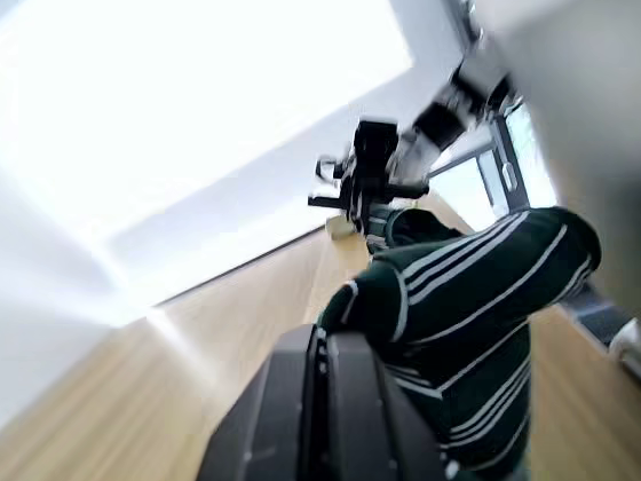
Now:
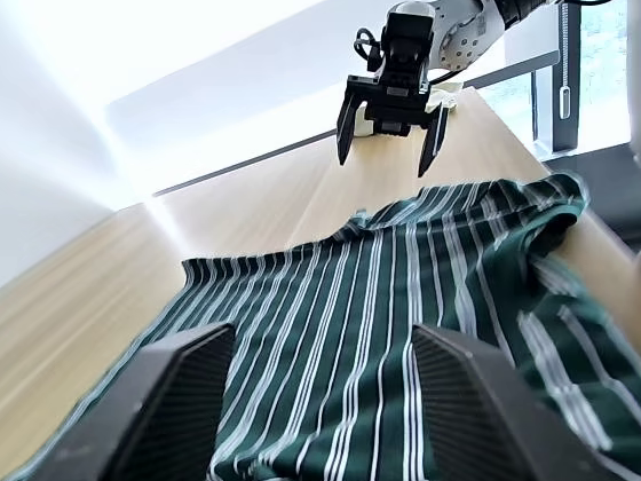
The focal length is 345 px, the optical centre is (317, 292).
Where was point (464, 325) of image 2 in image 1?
hidden
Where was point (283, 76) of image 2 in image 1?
[263, 191]
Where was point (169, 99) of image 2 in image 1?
[163, 222]
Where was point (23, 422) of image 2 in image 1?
out of view
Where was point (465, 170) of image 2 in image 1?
hidden
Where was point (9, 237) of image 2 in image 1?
[15, 375]
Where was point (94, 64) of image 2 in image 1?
[92, 202]
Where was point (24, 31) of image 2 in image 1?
[26, 183]
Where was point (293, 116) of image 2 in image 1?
[276, 221]
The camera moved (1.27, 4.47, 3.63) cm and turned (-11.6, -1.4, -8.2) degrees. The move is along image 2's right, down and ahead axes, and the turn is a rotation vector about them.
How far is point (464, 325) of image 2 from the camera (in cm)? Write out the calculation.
Match in image 1: hidden, so can't triangulate
Estimated depth ~ 21.9 cm
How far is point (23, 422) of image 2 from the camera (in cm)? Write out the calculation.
Match in image 1: out of view, so can't triangulate
Estimated depth ~ 30.8 cm
